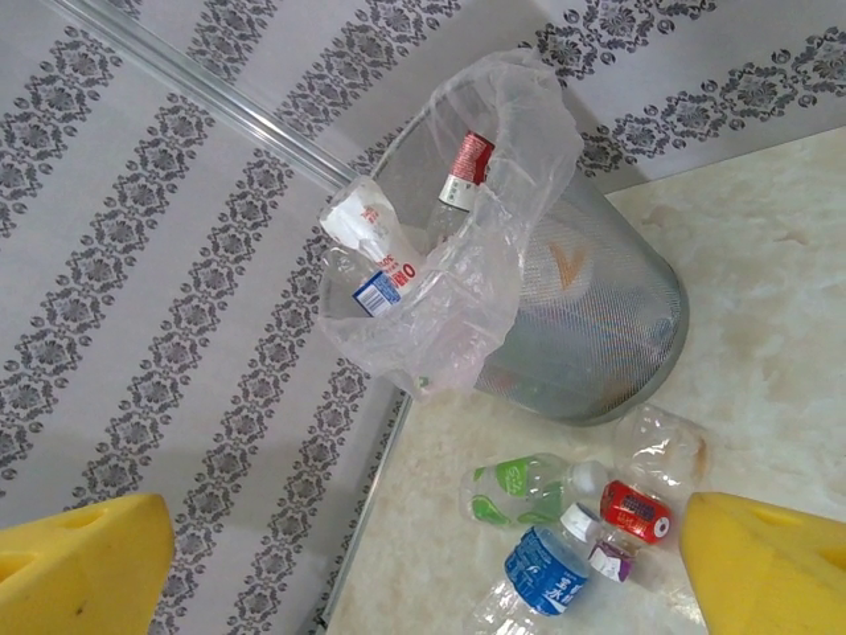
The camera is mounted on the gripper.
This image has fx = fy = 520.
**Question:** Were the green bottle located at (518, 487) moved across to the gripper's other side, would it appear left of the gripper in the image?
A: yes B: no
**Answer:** A

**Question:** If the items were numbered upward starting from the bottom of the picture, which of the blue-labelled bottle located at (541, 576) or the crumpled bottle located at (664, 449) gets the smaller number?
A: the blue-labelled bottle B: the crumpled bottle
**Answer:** A

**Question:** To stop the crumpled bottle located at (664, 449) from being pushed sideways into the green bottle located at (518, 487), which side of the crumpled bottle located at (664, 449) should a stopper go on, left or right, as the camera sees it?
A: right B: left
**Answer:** B

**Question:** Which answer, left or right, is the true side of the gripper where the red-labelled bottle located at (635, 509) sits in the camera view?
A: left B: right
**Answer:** B

